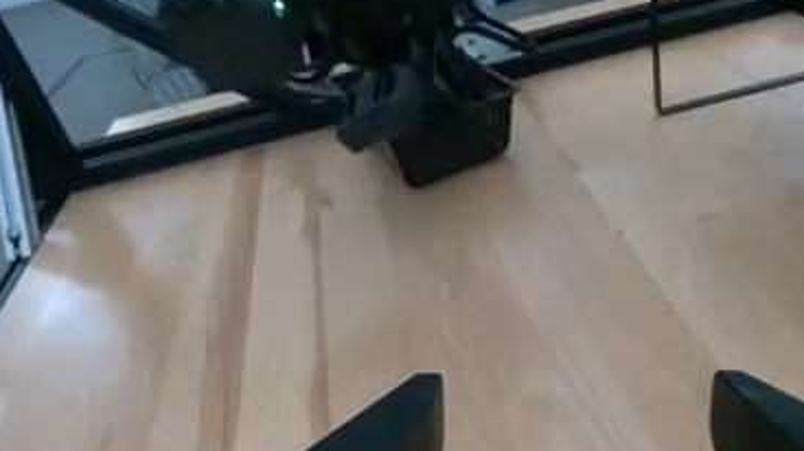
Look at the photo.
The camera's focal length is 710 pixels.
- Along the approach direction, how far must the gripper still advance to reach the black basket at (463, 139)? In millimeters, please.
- 434 mm.
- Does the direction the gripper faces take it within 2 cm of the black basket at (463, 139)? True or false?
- False.
